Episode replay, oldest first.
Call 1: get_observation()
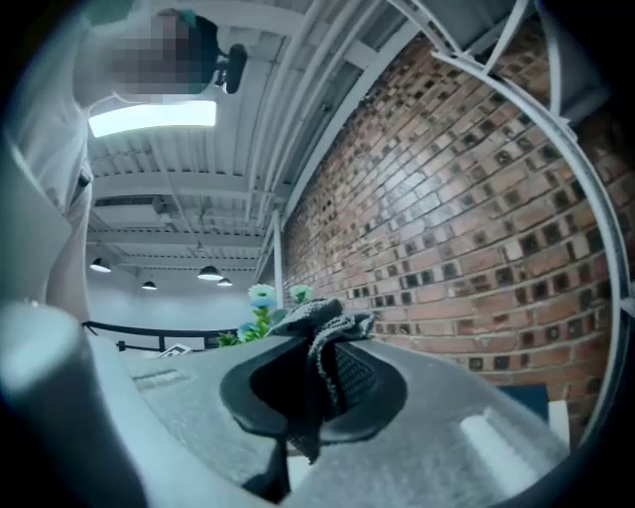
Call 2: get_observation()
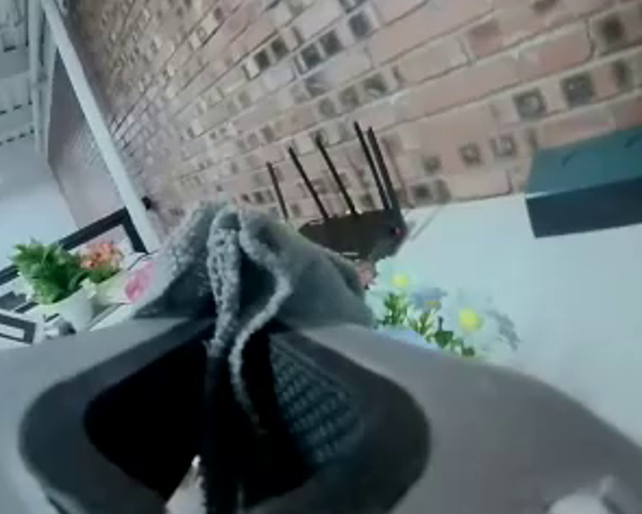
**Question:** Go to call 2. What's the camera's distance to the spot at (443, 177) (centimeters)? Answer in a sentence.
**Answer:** The camera is 64 cm from the spot at (443, 177).

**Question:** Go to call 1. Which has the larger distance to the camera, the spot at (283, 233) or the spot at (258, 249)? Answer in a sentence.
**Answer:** The spot at (258, 249) is further away.

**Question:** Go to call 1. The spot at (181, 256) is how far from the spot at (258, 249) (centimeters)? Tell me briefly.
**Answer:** About 240 cm, straight-line.

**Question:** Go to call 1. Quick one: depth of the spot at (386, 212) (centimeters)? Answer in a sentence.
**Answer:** The camera is 62 cm from the spot at (386, 212).

